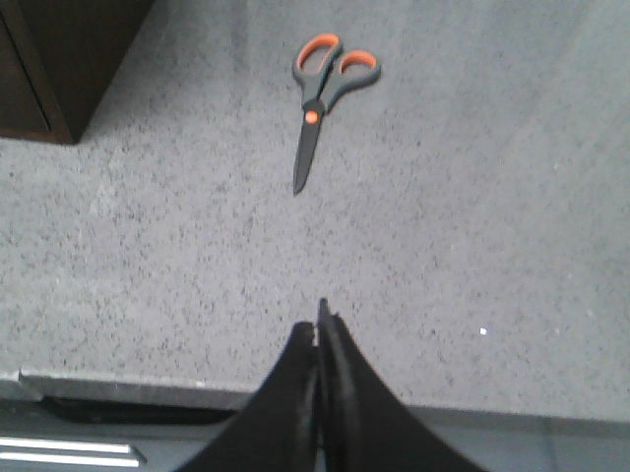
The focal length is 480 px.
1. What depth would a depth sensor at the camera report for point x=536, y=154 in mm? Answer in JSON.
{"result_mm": 408}
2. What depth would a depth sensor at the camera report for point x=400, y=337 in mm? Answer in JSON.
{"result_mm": 295}
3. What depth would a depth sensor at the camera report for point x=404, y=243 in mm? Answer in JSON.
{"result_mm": 339}
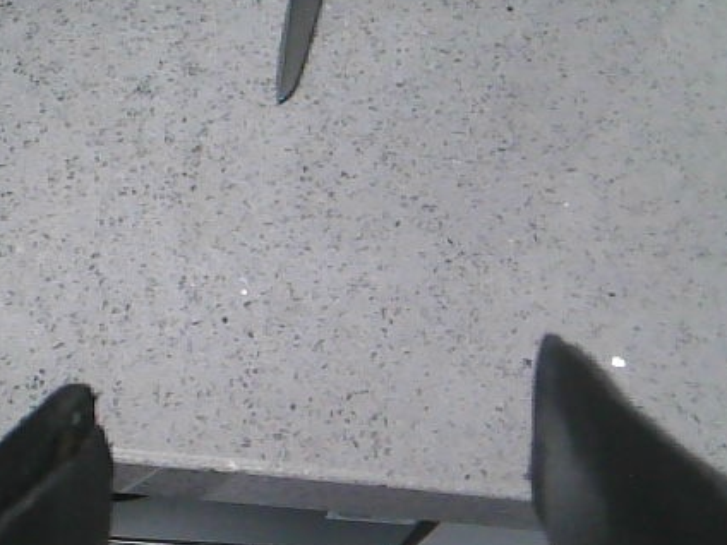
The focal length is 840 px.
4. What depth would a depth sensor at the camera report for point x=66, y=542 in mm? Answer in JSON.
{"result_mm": 98}
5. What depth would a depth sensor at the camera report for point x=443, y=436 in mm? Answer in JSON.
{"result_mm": 276}
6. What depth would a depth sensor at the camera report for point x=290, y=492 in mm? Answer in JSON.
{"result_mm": 272}
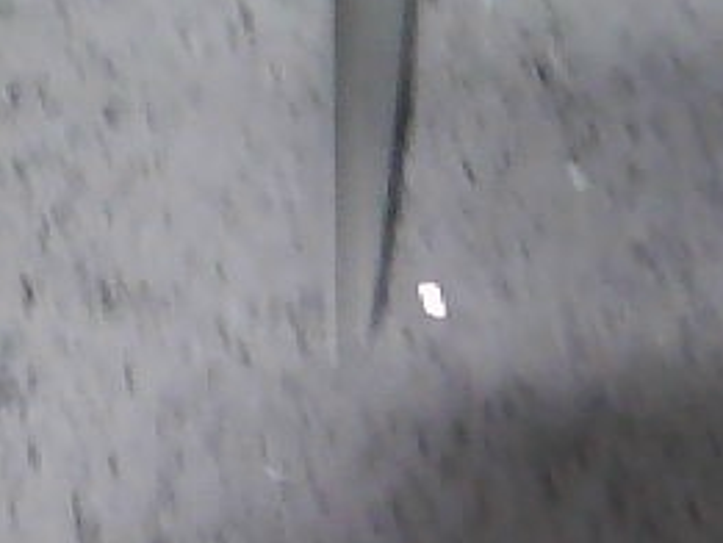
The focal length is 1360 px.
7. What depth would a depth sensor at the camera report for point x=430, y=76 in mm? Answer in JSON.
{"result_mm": 225}
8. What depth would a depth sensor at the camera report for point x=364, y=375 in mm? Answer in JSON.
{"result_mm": 219}
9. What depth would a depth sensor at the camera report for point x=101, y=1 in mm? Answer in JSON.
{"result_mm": 228}
